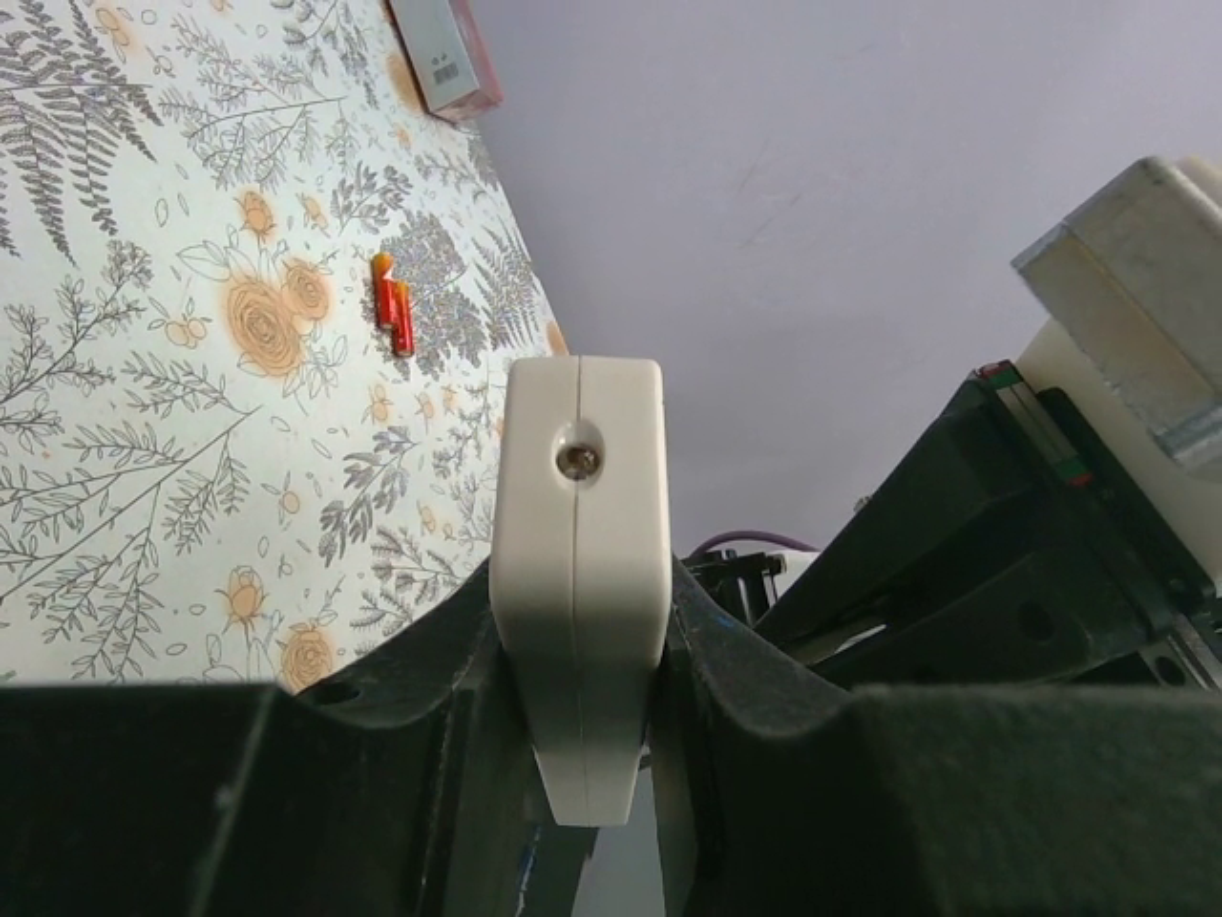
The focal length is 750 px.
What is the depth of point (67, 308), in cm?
23.4
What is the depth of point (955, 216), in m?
0.628
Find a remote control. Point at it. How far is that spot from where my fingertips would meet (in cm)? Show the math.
Where the fingertips would meet: at (589, 556), depth ~ 14.9 cm
Remote control: at (579, 497), depth ~ 8.2 cm
Forward = object depth - fingertip depth = 8.2 - 14.9 = -6.7 cm
Right of the fingertips ~ 0.0 cm
Down from the fingertips ~ -1.4 cm
Straight-line distance = sqrt(forward**2 + right**2 + down**2) = sqrt((-6.7)**2 + 0.0**2 + (-1.4)**2) = 6.8 cm
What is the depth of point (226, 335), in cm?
29.5
